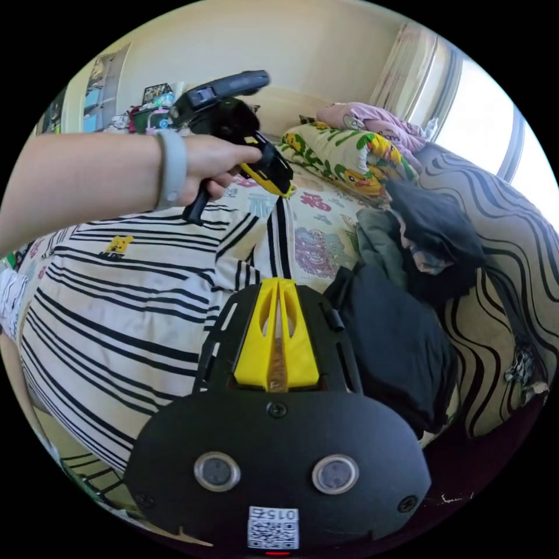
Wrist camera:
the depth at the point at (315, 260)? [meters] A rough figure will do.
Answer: Looks like 0.42 meters.
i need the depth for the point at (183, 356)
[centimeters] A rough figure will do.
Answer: Looks like 22 centimeters.
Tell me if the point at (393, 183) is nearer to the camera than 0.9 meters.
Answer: yes
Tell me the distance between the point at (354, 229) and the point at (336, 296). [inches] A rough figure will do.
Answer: I'd say 18 inches.
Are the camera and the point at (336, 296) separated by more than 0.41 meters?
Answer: no
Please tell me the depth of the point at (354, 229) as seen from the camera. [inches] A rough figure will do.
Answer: 23 inches or so.
